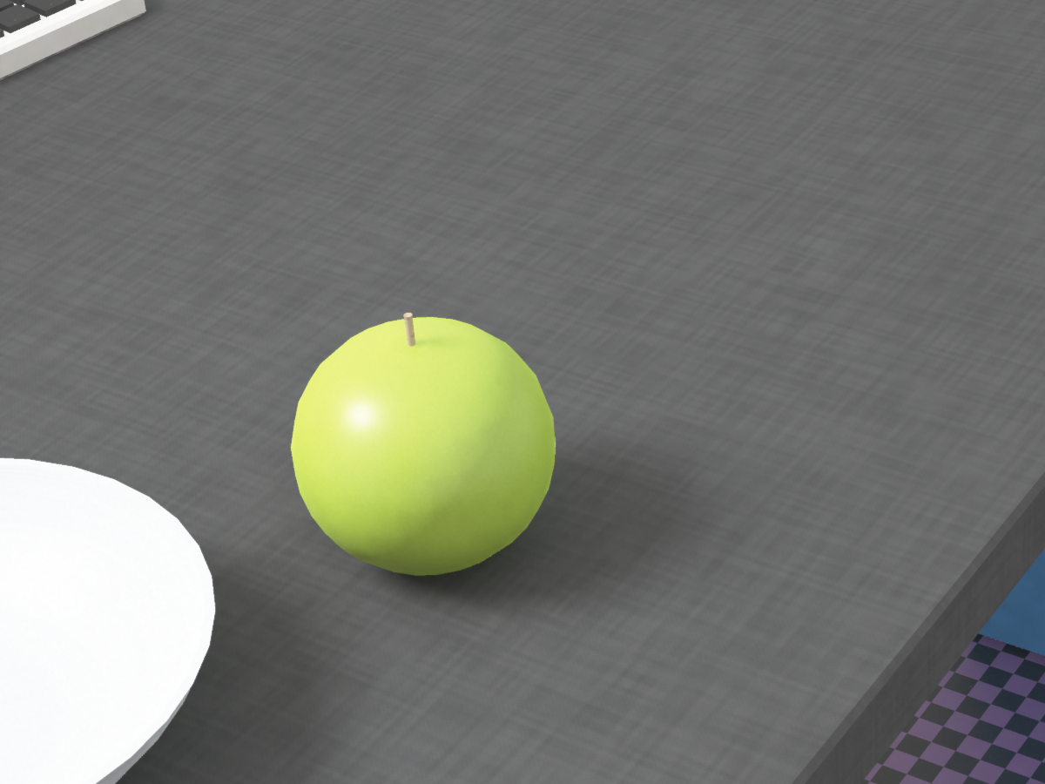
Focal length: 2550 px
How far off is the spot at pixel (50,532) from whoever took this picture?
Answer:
About 771 millimeters from the camera.
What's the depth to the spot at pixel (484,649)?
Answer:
Approximately 743 millimeters.
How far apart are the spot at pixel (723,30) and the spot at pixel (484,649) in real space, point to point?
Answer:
Just about 403 millimeters.
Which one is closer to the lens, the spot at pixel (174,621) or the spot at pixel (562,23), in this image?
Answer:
That would be the spot at pixel (174,621).
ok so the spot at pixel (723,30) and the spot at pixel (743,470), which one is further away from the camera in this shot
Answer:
The spot at pixel (723,30) is further away.
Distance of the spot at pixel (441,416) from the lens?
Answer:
730 millimeters or so.
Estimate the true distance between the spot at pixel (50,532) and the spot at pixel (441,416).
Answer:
131 millimeters or so.
